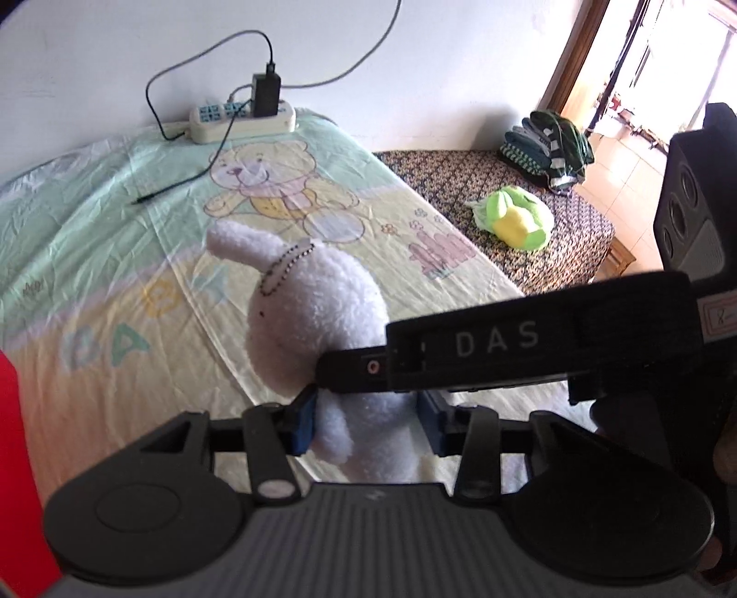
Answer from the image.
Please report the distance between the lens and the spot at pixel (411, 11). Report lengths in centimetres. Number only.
50.9
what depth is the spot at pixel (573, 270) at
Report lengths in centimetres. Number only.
88.4
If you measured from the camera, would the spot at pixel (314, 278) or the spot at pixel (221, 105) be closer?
spot at pixel (314, 278)
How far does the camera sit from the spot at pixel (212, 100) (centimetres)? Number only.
45.5
